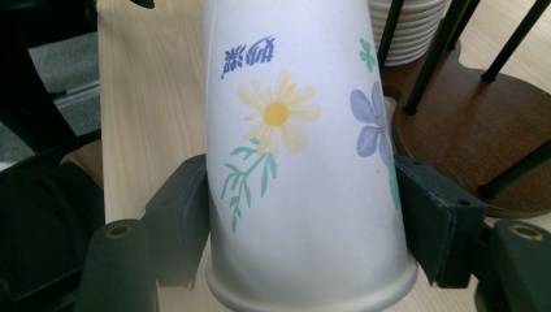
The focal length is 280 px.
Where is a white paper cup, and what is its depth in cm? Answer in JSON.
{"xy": [299, 161], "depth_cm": 5.7}
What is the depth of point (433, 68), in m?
0.15
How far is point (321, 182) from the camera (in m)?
0.06
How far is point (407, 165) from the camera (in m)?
0.08
